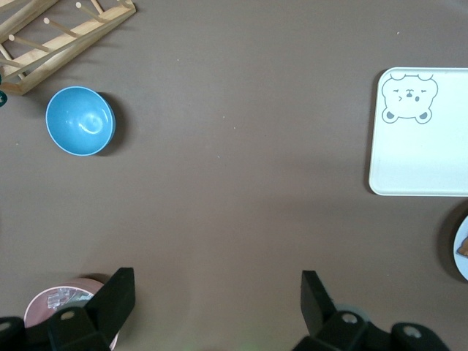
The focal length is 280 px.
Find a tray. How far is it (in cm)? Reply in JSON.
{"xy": [420, 142], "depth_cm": 60.1}
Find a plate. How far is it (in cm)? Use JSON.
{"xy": [457, 256], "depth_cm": 61.4}
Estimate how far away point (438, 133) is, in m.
0.597
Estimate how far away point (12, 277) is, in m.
0.672
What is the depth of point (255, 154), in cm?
61.4
